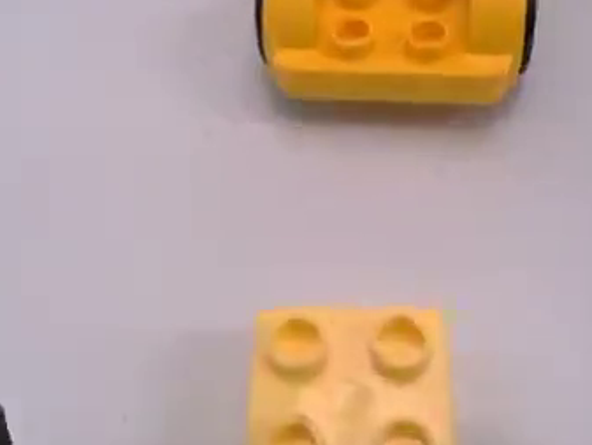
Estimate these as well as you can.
- Depth reading at the spot at pixel [287, 150] in millimetres?
- 160 millimetres
- nearer the camera? the spot at pixel [415, 118] or the spot at pixel [83, 408]
- The spot at pixel [83, 408]
- The spot at pixel [287, 150] is how far from the spot at pixel [43, 433] in millimetres?
- 77 millimetres
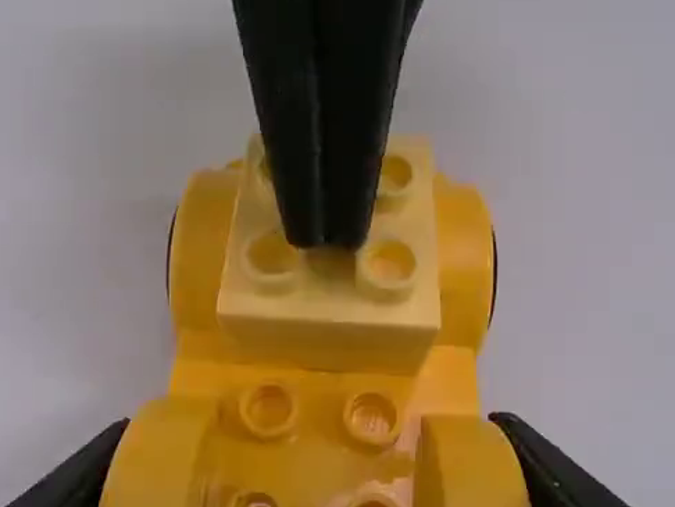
- Depth reading at the spot at pixel [559, 21] in millimetres?
- 190 millimetres
- nearer the camera? the spot at pixel [547, 371] or the spot at pixel [345, 468]
- The spot at pixel [345, 468]
- The spot at pixel [345, 468] is how far from the spot at pixel [359, 438] in millimetres?
- 5 millimetres
